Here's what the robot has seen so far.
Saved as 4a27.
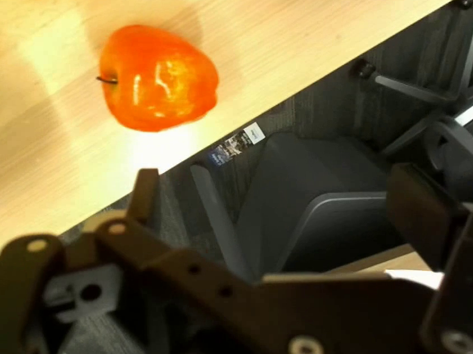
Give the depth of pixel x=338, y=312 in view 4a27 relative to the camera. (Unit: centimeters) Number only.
8.6
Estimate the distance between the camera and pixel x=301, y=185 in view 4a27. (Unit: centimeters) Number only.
122.4
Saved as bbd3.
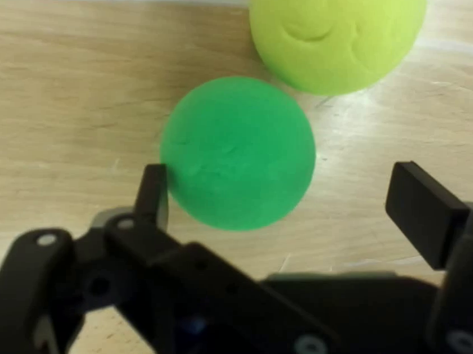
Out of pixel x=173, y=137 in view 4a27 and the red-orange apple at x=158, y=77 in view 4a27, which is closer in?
red-orange apple at x=158, y=77 in view 4a27
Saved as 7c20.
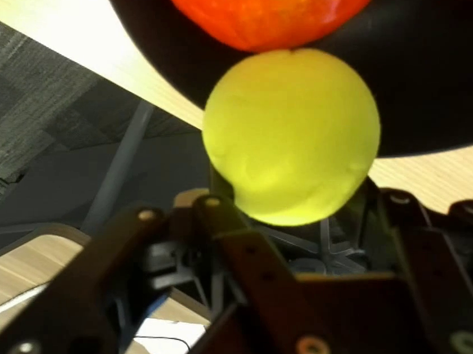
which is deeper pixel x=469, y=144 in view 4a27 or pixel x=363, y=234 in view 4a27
pixel x=363, y=234 in view 4a27
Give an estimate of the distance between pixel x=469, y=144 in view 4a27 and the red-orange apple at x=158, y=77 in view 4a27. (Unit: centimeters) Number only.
99.0
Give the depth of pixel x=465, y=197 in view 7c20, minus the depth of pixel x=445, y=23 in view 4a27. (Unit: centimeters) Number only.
-127.3
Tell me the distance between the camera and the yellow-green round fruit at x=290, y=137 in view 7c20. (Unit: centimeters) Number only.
13.5
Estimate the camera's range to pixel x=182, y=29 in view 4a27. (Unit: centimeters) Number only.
32.3
